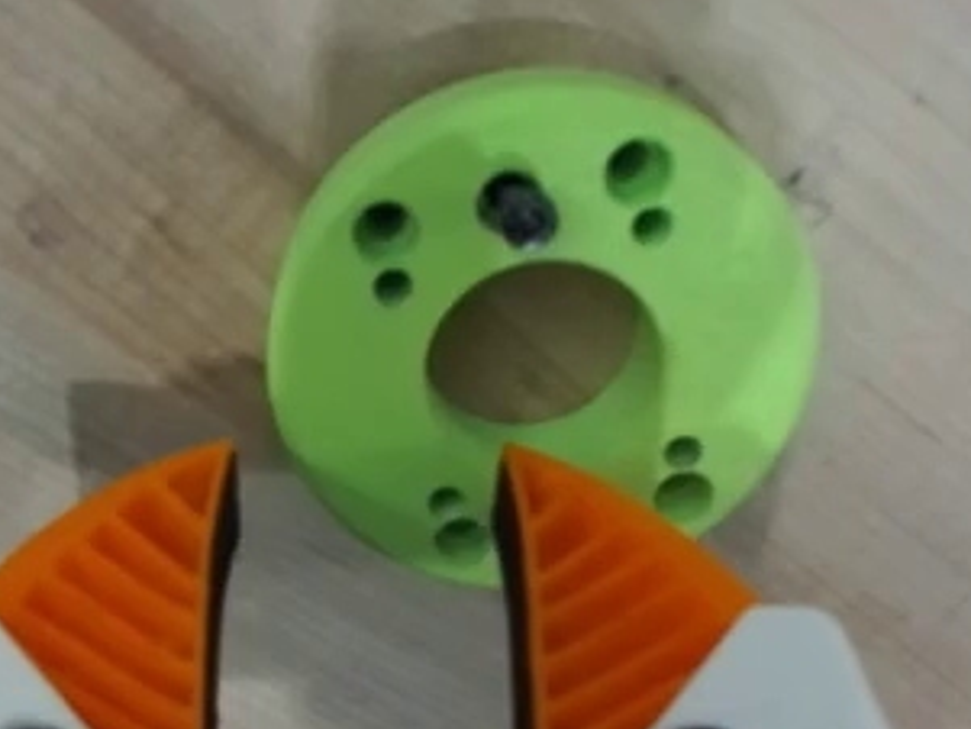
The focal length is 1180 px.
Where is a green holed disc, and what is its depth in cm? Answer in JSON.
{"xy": [540, 166], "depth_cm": 17.3}
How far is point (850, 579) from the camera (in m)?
0.233
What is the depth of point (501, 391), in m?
0.213
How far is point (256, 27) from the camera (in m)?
0.186
